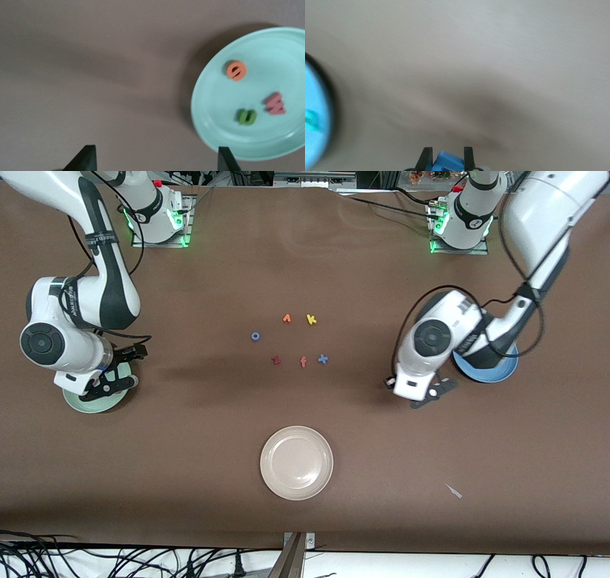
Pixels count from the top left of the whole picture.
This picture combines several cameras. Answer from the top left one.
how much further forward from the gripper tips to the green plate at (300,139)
The forward offset of the green plate at (300,139) from the gripper's fingertips along the gripper's axis is 12.9 cm.

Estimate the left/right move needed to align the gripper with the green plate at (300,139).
The TCP must translate sideways to align with the green plate at (300,139), by 19.8 cm right.

